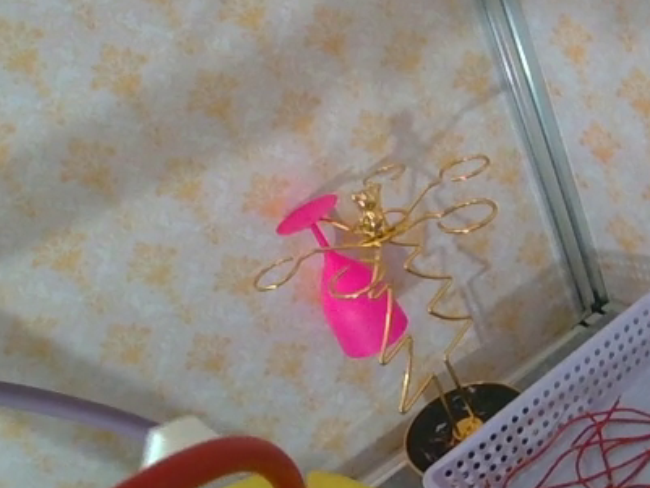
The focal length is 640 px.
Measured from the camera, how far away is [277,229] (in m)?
0.69

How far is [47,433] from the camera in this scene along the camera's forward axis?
658mm

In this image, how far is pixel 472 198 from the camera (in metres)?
0.79

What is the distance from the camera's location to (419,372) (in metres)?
0.82

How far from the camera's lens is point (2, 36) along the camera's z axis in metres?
0.57

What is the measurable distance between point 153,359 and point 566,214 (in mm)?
543

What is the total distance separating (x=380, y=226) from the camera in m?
0.61

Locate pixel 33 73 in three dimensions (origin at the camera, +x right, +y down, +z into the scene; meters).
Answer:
(-0.271, -0.158, 0.582)

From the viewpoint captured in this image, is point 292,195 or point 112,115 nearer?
point 112,115

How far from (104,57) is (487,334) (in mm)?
576

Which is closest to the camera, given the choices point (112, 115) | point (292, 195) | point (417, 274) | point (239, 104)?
point (112, 115)

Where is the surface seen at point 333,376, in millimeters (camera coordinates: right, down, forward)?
(10, 164, 776)

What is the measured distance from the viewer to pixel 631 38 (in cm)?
61.3

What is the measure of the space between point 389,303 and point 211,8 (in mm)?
357

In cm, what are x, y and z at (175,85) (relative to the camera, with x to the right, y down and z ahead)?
(-14.9, -15.8, 63.2)

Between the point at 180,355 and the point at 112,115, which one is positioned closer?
the point at 112,115

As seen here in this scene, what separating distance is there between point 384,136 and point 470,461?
1.184 ft

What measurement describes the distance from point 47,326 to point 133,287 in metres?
0.09

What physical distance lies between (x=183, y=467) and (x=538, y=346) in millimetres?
873

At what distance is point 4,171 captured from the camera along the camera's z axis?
59.1cm

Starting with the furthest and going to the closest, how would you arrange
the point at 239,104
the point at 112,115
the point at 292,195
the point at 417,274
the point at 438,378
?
the point at 438,378, the point at 417,274, the point at 292,195, the point at 239,104, the point at 112,115

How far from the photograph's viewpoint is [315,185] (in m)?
0.71

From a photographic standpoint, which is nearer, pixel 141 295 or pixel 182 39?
pixel 182 39
